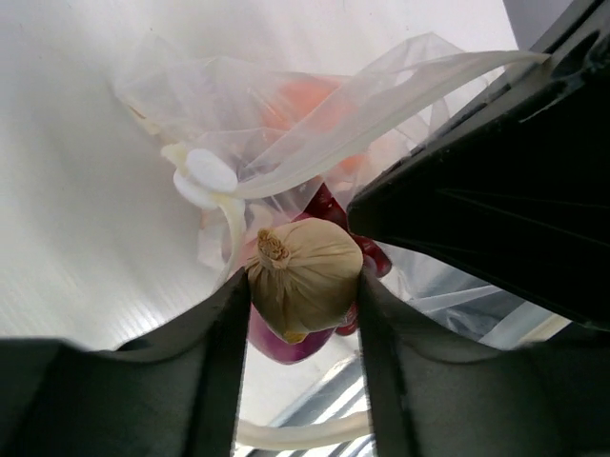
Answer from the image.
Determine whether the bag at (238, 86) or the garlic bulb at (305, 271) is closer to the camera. garlic bulb
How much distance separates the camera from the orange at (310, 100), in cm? 33.3
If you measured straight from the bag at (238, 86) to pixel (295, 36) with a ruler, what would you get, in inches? 3.0
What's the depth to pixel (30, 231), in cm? 24.2
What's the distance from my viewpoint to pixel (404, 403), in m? 0.077
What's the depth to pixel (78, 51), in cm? 25.6
